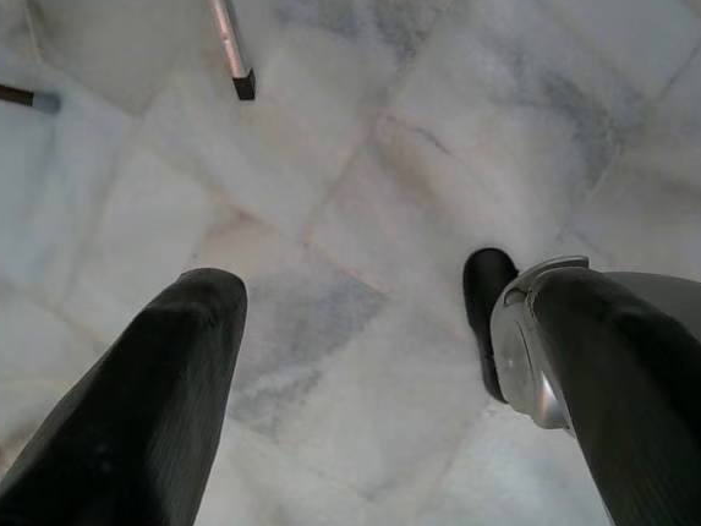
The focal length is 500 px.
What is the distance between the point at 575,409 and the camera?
0.275 ft

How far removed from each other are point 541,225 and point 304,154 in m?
0.311

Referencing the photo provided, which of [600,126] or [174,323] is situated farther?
[600,126]

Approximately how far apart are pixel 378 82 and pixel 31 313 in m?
0.563

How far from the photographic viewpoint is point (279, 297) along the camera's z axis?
64.7cm

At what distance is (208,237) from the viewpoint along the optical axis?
654 millimetres

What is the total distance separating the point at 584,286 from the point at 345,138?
22.39 inches

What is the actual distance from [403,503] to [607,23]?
65.2 centimetres

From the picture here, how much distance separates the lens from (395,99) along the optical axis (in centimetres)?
62.5

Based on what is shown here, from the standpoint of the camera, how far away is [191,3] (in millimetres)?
646

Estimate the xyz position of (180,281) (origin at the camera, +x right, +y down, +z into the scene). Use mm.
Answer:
(-31, 3, 91)

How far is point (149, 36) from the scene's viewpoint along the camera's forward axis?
25.73 inches

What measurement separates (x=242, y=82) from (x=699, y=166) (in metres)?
0.570

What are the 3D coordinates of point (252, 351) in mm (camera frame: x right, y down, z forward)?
(-128, 116, 653)

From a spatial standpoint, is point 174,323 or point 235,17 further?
point 235,17

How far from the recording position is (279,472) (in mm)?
652

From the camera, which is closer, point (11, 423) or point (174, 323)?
point (174, 323)

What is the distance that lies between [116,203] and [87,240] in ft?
0.213

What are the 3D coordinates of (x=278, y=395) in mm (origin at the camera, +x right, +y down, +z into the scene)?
(-94, 174, 650)

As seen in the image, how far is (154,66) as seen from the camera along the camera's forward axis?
654 mm

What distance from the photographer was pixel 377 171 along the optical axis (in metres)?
0.630
